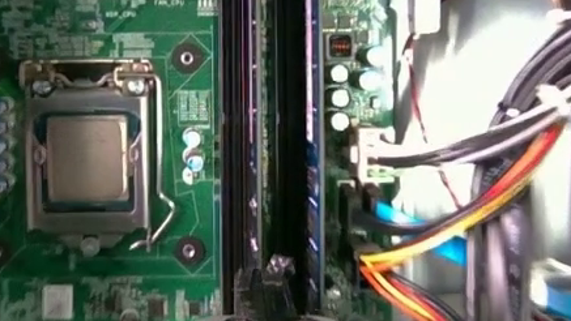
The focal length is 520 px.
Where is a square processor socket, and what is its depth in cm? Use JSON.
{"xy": [88, 165], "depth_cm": 19.6}
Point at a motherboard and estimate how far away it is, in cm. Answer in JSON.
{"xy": [15, 84], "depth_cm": 20.0}
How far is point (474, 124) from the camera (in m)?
0.22
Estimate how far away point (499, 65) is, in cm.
22.2
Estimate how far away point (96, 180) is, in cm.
19.6
